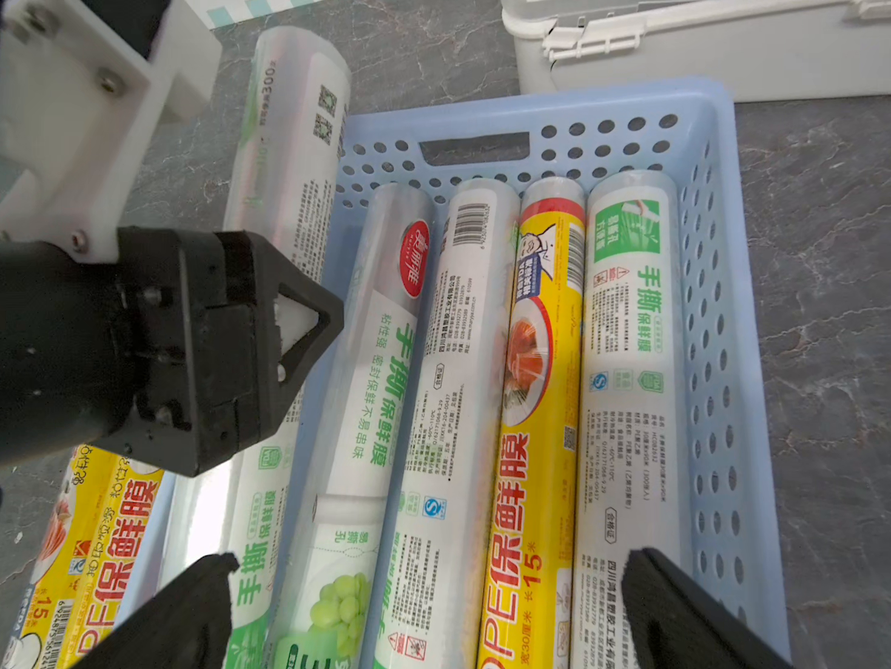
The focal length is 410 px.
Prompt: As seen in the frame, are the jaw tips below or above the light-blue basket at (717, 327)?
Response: below

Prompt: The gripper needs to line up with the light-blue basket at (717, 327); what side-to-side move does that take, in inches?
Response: 4.9 in to the right

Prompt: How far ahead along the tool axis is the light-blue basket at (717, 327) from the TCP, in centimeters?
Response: 9.8 cm

